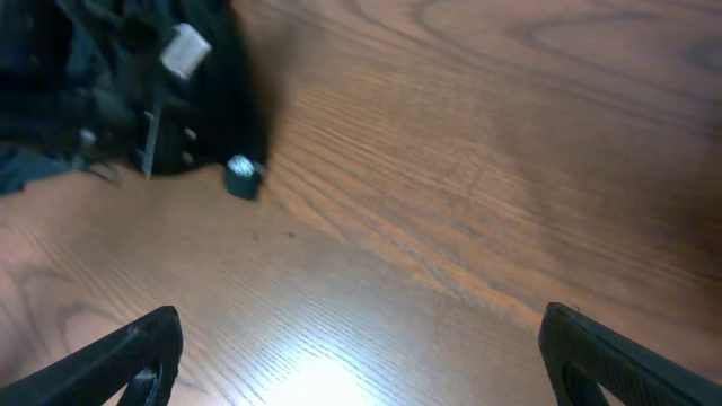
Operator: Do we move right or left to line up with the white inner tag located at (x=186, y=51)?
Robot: Left
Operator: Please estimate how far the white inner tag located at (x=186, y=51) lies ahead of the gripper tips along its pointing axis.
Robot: 25.0 centimeters
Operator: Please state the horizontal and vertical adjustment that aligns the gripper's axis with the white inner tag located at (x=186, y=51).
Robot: Left 14.2 centimeters and up 5.9 centimeters
